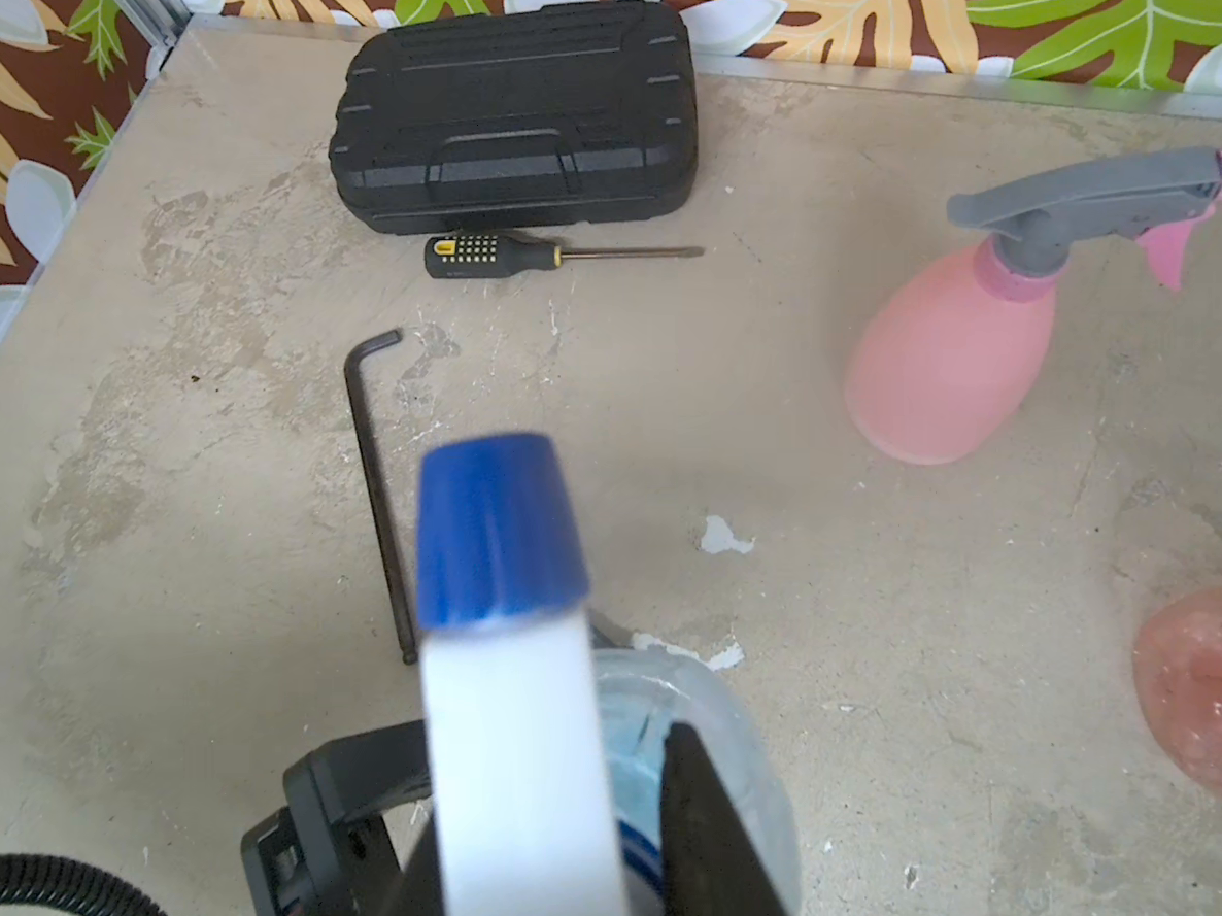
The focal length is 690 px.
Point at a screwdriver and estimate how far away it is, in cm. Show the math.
Pixel: (472, 256)
Opposite edges: (424, 256), (704, 251)
Apparent size = sqrt((704 - 424)**2 + (256 - 251)**2) = 280 px
True size ~ 19.1 cm
Depth = focal length * true size / apparent size = 690 * 19.1 / 280 = 47.1 cm
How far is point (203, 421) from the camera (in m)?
0.483
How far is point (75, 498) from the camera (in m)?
0.476
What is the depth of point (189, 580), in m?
0.441
